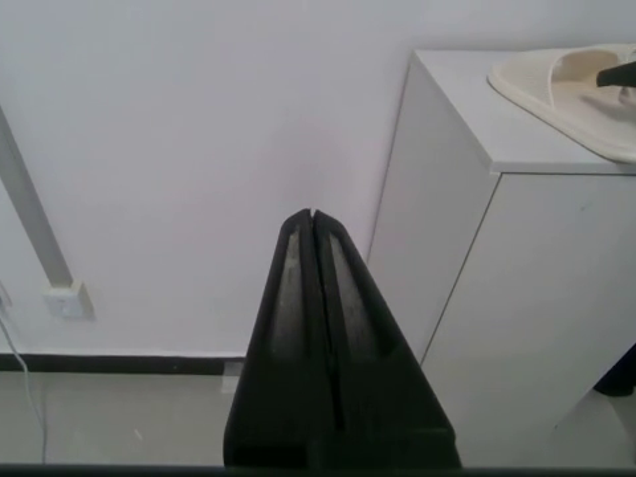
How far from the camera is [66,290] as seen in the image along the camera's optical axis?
2.225 ft

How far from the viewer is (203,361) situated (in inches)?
33.22

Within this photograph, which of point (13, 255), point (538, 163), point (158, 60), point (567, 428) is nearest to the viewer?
point (538, 163)

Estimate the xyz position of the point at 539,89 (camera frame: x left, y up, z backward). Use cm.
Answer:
(-18.1, 12.3, -37.2)

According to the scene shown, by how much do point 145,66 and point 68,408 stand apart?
0.68 metres

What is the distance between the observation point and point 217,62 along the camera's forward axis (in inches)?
19.65

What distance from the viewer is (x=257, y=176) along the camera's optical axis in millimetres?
599

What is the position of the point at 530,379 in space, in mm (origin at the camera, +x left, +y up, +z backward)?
(-248, -166, -527)

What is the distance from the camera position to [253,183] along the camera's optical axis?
0.60 m

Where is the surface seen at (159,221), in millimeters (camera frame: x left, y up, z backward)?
(240, 25, -627)

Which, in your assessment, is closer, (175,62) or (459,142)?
(459,142)

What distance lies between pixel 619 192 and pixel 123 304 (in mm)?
707

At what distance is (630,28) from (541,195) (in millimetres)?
354

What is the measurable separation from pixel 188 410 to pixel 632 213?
2.542 ft

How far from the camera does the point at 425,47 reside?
518mm

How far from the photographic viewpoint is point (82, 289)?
2.271 ft

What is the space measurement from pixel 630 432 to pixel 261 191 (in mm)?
746

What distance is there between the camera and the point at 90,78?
0.49m

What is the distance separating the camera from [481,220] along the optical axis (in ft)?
1.13

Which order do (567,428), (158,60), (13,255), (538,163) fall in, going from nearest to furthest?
(538,163)
(158,60)
(13,255)
(567,428)

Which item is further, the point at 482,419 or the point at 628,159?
the point at 482,419

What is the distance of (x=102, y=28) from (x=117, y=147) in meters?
0.15
